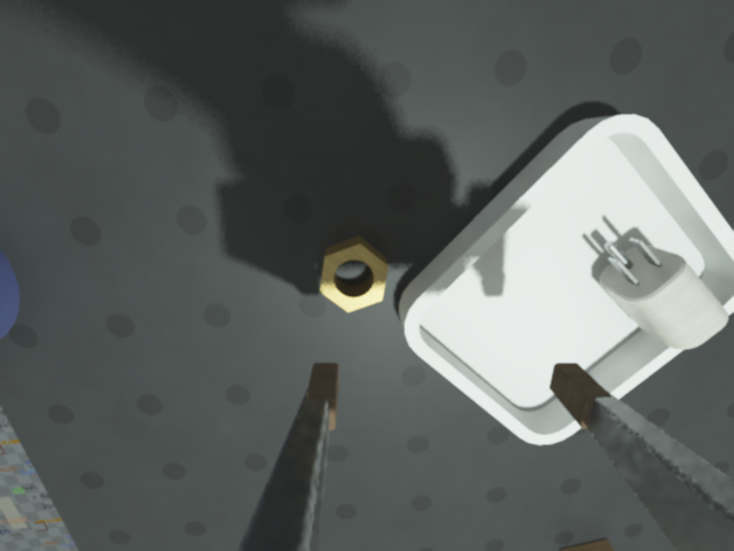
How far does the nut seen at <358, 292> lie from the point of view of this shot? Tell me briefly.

The distance between the lens and the nut seen at <358, 292> is 19.0 cm.

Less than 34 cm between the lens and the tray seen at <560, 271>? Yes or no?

yes

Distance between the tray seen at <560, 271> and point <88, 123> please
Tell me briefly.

The tray seen at <560, 271> and point <88, 123> sit about 24.8 cm from each other.

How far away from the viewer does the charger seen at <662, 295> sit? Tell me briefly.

In this image, the depth of the charger seen at <662, 295> is roughly 16.6 cm.

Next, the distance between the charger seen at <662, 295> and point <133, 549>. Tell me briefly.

The distance separating the charger seen at <662, 295> and point <133, 549> is roughly 37.1 cm.

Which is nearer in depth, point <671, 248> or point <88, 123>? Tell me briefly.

In the comparison between point <671, 248> and point <88, 123>, the closer to the camera is point <88, 123>.

